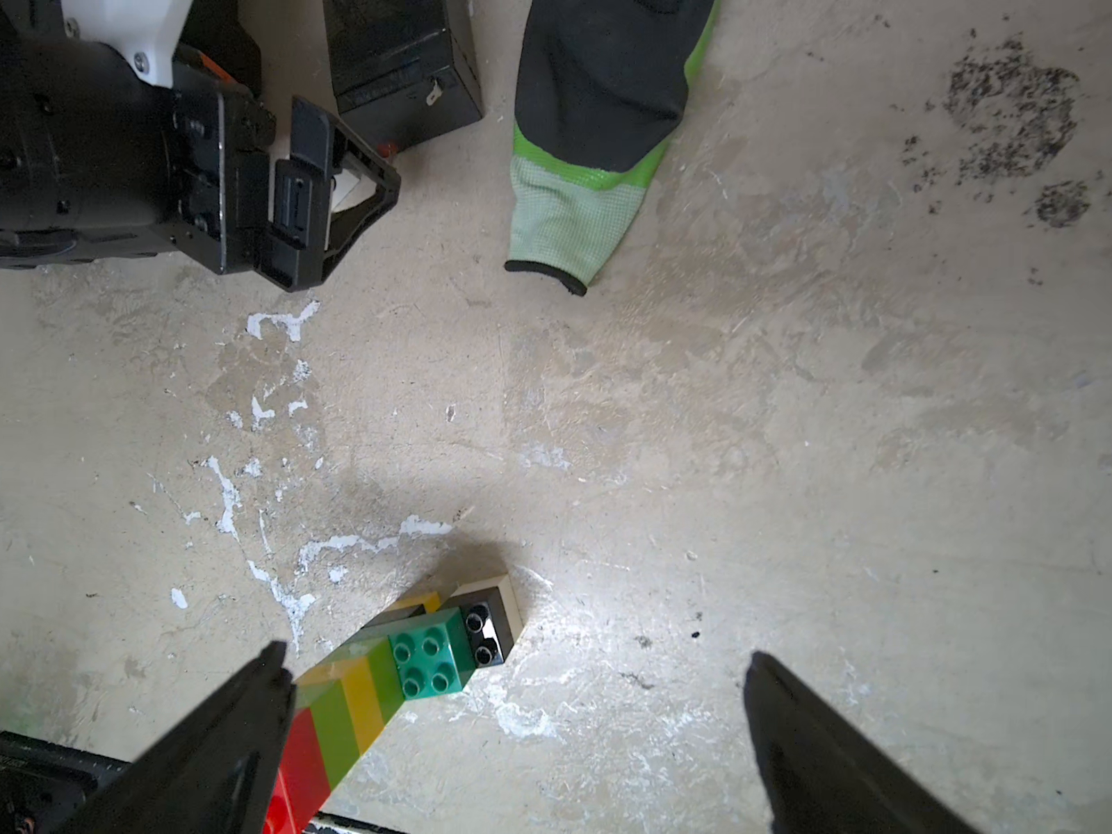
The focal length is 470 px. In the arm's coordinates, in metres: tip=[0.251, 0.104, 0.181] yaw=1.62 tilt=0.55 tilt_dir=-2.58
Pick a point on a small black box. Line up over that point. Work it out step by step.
Small black box: pixel (402, 44)
Going straight down, the gripper lands at: (600, 517)
Offset right in the image ≈ -0.095 m
Offset up in the image ≈ 0.228 m
Image right, in the arm's axes = (cos(yaw), sin(yaw)) = (cos(1.62), sin(1.62)) = (-0.049, 0.999)
Image up, in the arm's axes = (-sin(yaw), cos(yaw)) = (-0.999, -0.049)
Move = offset right * image right + offset up * image up = -0.095 * (-0.049, 0.999) + 0.228 * (-0.999, -0.049) = (-0.223, -0.106) m
Goal = tip + move = (0.251, 0.104) + (-0.223, -0.106) = (0.028, -0.002) m
Length of the move = sqrt((-0.223)^2 + (-0.106)^2) = 0.247 m
Already lined up (within 0.02 m)? 0.247 >= 0.02, so no
